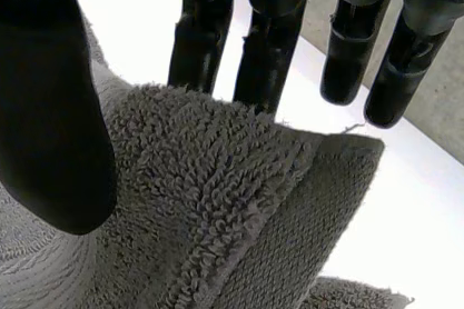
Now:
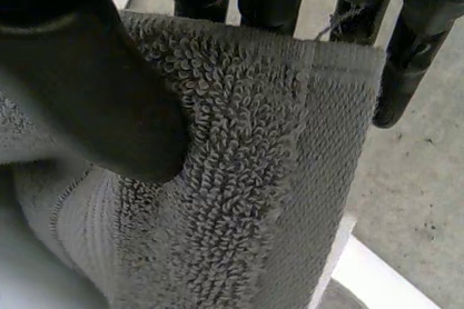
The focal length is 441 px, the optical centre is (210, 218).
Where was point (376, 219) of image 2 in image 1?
[449, 115]
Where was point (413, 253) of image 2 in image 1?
out of view
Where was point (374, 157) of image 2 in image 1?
[451, 49]
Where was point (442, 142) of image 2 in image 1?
out of view
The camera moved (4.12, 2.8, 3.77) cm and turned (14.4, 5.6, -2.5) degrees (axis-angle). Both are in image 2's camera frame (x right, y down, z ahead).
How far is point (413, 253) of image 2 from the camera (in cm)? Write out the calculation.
Match in image 1: out of view, so can't triangulate
Depth by eye ≈ 60.2 cm
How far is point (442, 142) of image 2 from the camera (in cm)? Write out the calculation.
Match in image 1: out of view, so can't triangulate
Depth by eye ≈ 58.2 cm
